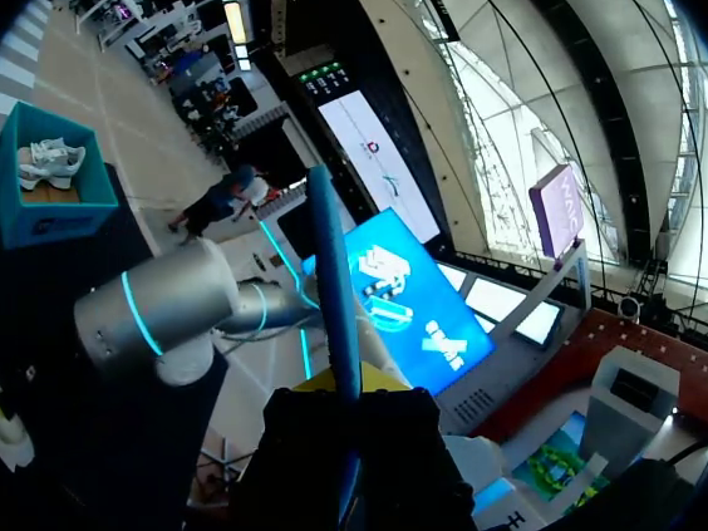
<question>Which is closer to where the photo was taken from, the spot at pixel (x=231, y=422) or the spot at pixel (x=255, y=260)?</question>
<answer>the spot at pixel (x=231, y=422)</answer>
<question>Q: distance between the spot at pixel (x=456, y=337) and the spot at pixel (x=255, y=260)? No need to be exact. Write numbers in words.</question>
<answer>four hundred seventy-five centimetres</answer>
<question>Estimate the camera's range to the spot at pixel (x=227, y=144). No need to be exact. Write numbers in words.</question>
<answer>five hundred eighty-five centimetres</answer>
